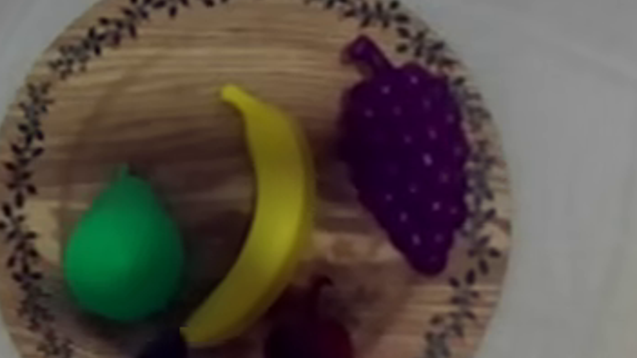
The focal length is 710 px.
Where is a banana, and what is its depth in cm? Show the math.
Position in the image: (253, 286)
Edges: (238, 333), (274, 108)
Size in the image = √((274 − 238)² + (333 − 108)²) = 228 px
Real size ≈ 12.2 cm
Depth = focal length × real size ÷ size in the image = 710 × 12.2 ÷ 228 = 38.0 cm
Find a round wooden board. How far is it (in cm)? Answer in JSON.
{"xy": [247, 22], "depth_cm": 40.8}
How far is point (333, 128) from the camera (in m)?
0.403
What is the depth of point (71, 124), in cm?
40.7
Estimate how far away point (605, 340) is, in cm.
38.9
